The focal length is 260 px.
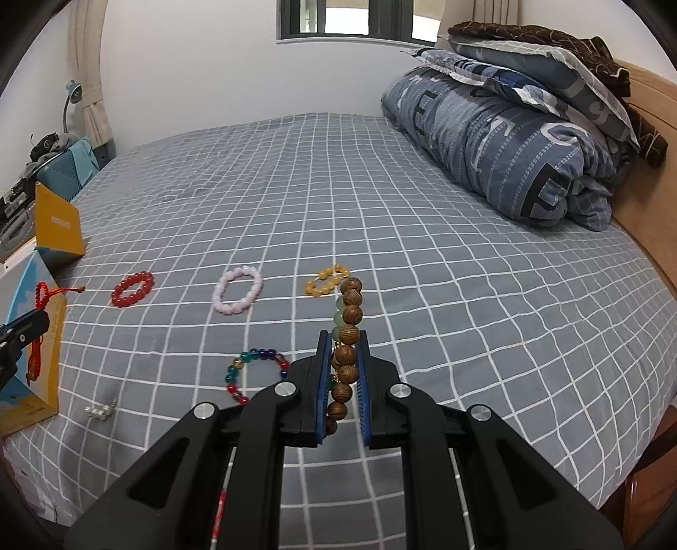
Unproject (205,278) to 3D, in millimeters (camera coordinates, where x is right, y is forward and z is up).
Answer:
(-189, 316, -4)

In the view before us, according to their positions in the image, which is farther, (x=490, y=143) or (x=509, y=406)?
(x=490, y=143)

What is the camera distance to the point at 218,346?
9.35 inches

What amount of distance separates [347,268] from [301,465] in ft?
0.777

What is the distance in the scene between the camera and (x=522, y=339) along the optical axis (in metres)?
0.239

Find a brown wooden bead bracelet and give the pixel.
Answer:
(349,317)

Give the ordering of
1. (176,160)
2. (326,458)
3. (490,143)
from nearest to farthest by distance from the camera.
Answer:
(326,458) < (490,143) < (176,160)

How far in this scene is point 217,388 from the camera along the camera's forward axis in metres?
0.204

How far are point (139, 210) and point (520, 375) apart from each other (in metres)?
0.821

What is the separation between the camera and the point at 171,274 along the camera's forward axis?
0.320 metres

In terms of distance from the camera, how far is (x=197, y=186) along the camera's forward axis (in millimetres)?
587

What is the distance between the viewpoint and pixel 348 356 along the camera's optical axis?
0.095m

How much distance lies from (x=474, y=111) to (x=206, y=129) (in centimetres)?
108.9

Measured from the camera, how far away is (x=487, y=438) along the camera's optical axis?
49 mm

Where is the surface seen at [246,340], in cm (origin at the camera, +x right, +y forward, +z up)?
(-10.1, 24.7, -6.7)

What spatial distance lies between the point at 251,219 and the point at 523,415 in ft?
1.610

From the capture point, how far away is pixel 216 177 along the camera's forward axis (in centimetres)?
63.1

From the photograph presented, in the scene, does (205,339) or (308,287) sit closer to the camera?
(205,339)
